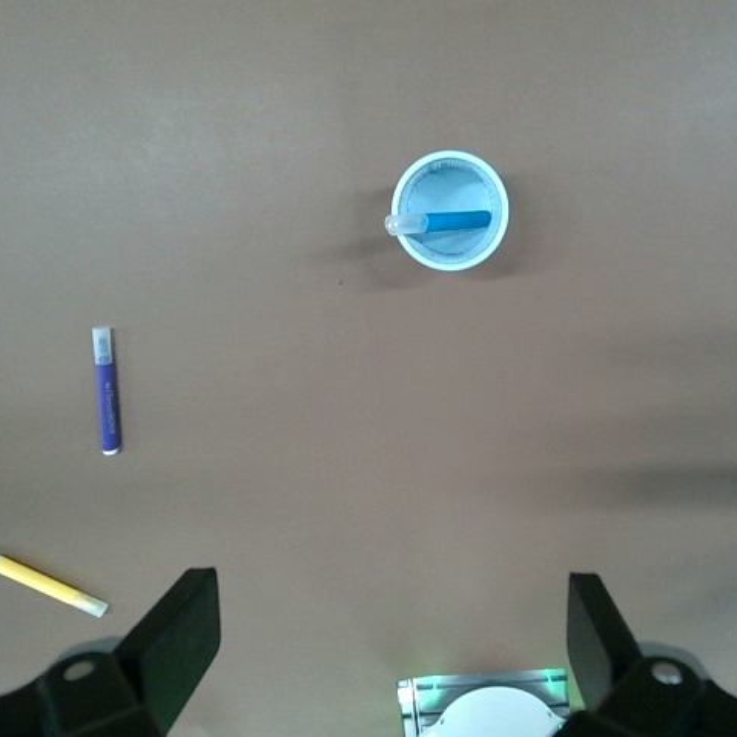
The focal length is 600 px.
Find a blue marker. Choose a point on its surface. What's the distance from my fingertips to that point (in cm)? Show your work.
Where the fingertips would meet: pixel (399, 587), depth ≈ 16.4 cm
Blue marker: pixel (102, 333), depth ≈ 57.9 cm
Forward = object depth − fingertip depth = 57.9 − 16.4 = 41.5 cm
Right of the fingertips ≈ -31.9 cm
Down from the fingertips ≈ -9.6 cm
Total distance = √(forward² + right² + down²) = √(41.5² + (-31.9)² + (-9.6)²) = 53.2 cm
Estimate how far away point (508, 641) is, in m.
0.666
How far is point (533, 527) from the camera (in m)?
0.629
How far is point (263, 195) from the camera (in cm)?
54.8
